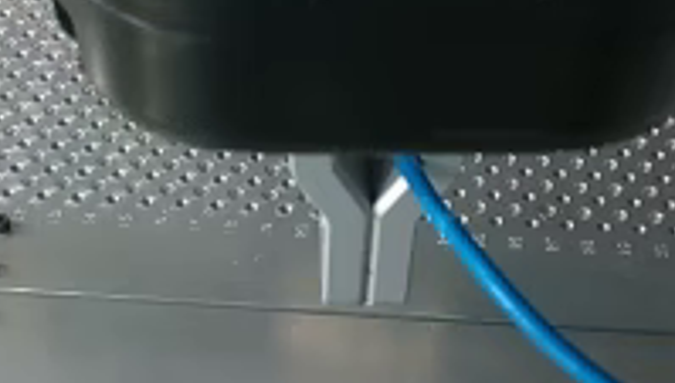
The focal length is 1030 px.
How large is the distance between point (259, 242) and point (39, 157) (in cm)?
14.7

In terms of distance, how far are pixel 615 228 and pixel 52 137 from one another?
33.4 centimetres

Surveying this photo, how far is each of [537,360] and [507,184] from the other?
12.1 cm

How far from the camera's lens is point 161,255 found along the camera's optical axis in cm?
55.8

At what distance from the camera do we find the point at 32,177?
1.944 ft

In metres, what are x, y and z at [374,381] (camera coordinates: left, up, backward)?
(-0.019, -0.095, -0.513)

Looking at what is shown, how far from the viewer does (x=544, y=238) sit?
58.2cm

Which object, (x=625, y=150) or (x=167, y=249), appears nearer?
(x=167, y=249)

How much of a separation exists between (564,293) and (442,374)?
88 mm

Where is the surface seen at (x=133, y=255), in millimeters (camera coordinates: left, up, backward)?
(111, -35, -557)

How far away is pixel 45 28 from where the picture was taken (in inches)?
26.89

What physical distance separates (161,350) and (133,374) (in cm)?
1.9

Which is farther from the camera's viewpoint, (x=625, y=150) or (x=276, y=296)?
(x=625, y=150)

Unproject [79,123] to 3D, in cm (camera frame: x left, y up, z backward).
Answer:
(15.7, 4.1, -62.5)

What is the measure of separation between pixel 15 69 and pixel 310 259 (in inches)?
9.53

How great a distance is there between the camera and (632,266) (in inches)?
22.53

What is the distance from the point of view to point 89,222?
572 millimetres

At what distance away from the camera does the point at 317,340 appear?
526mm

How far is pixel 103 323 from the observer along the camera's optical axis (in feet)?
1.726

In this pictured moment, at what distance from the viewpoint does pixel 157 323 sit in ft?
1.732
